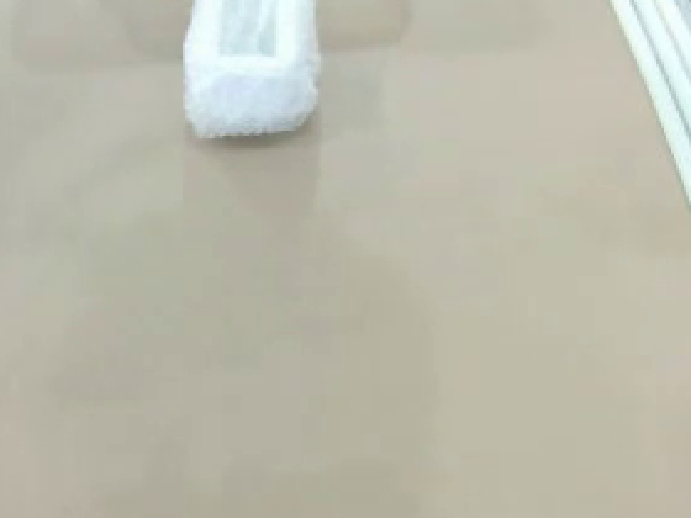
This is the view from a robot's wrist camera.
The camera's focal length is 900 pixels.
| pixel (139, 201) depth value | 0.62 meters. |
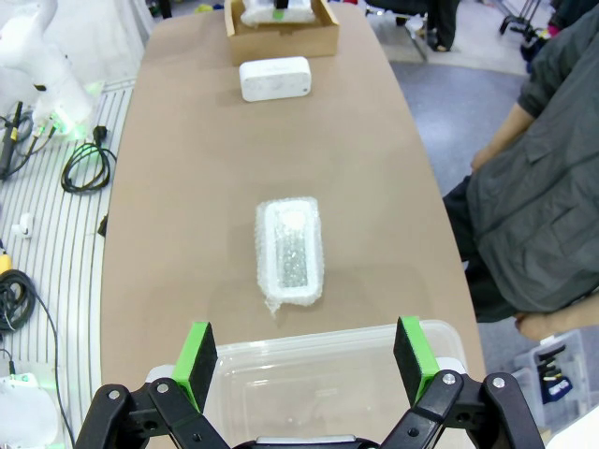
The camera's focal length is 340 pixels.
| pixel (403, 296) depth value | 0.50 meters. |
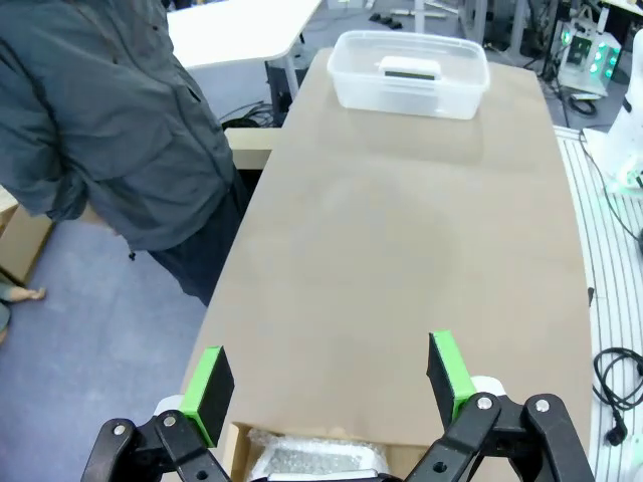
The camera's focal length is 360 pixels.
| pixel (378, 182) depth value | 0.64 meters. |
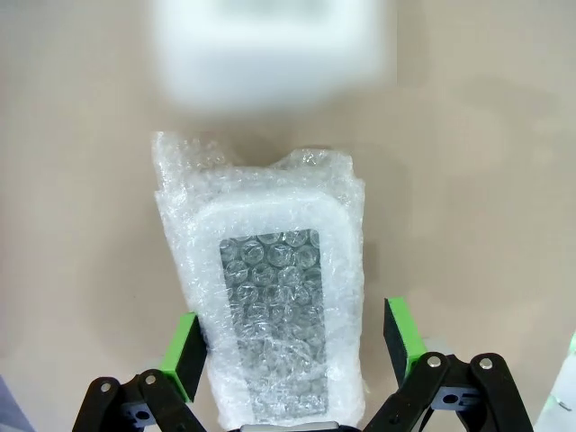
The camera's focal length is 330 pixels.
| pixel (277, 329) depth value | 0.14 meters. |
